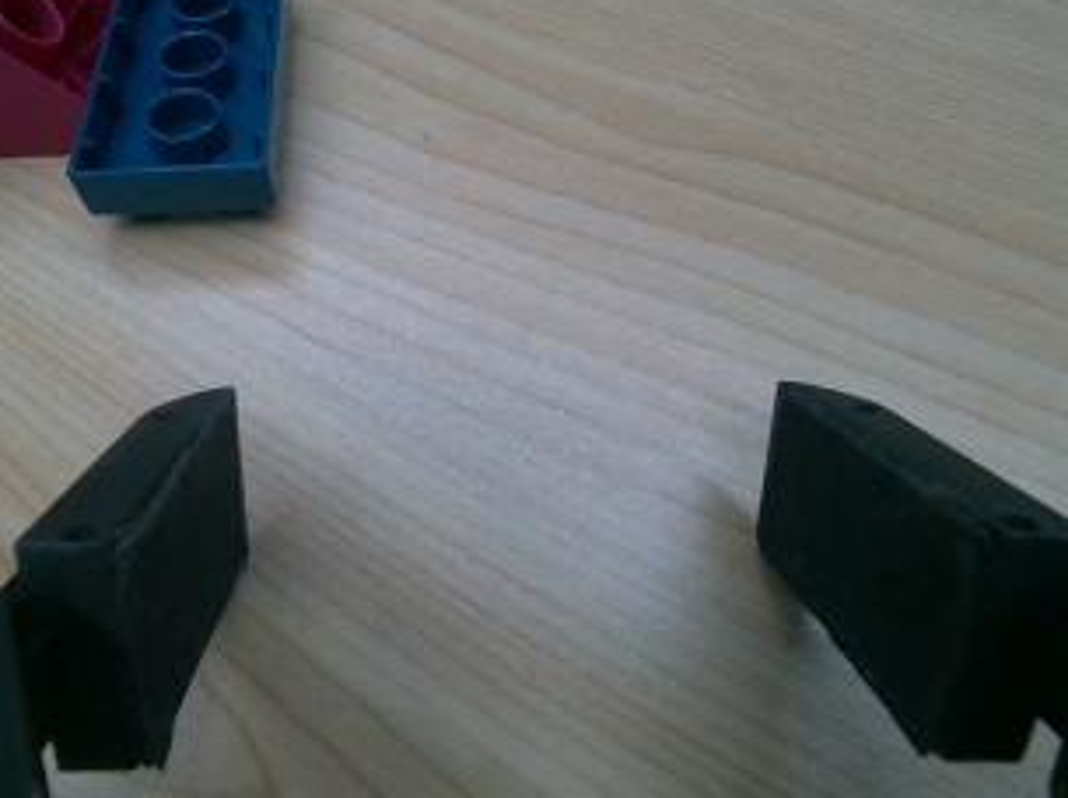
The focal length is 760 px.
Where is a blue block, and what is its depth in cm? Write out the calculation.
Position in the image: (176, 148)
Edge pixels: (96, 78), (281, 93)
Span in pixels = √((281 - 96)² + (93 - 78)²) = 186 px
True span ≈ 3.2 cm
Depth = focal length · true span / span in pixels = 760 · 3.2 / 186 = 13.1 cm
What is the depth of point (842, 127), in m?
0.143
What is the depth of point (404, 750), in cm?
9.1
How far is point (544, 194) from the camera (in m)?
0.136
